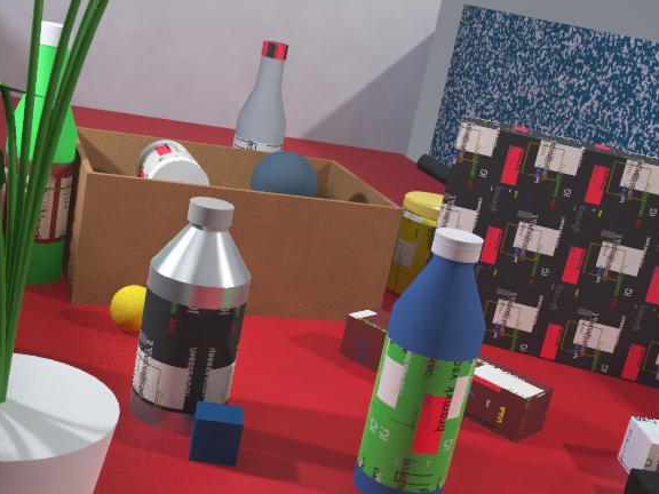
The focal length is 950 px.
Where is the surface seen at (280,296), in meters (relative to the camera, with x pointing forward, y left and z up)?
(0.909, 0.046, -0.048)

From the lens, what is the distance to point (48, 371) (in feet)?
1.581

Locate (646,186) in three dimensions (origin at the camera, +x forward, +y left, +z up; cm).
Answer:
(89.5, -29.6, 5.6)

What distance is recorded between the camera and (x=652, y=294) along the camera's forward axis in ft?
3.005

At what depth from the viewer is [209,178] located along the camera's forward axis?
3.453 ft

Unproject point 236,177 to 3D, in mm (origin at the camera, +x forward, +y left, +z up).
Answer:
(1062, 104, 77)

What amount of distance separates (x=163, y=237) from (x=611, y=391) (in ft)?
1.455

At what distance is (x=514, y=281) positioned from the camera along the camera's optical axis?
94.0 cm

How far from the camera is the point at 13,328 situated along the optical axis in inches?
16.99

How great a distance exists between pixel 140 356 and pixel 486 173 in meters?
0.413

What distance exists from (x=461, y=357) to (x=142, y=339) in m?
0.221

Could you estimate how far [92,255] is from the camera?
0.836 m

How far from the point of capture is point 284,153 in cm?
93.5

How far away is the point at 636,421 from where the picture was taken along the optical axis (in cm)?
74.0

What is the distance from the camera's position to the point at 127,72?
1.805 m

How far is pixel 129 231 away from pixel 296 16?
111.8cm
